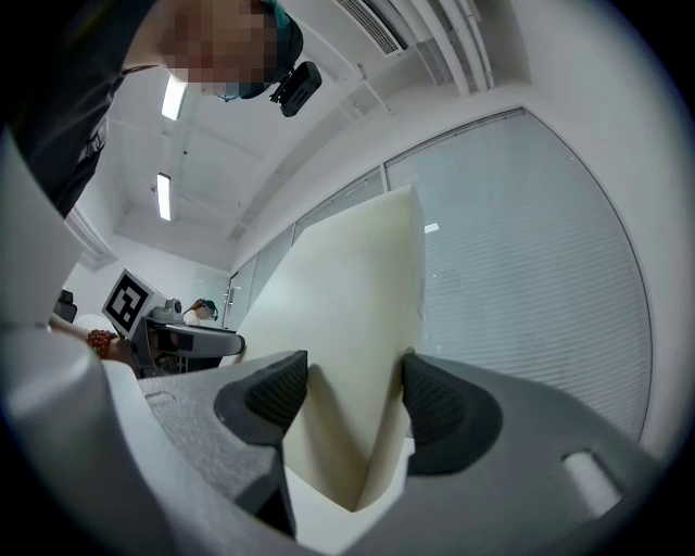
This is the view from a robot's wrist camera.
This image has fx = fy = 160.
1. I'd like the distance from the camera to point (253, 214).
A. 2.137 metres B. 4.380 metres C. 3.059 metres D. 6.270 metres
C
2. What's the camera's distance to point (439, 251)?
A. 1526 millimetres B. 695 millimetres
B
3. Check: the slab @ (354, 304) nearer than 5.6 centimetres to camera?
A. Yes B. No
B
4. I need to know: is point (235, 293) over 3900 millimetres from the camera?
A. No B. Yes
A
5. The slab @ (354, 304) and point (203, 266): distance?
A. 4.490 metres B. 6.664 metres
A
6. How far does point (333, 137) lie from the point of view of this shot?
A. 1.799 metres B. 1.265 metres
A
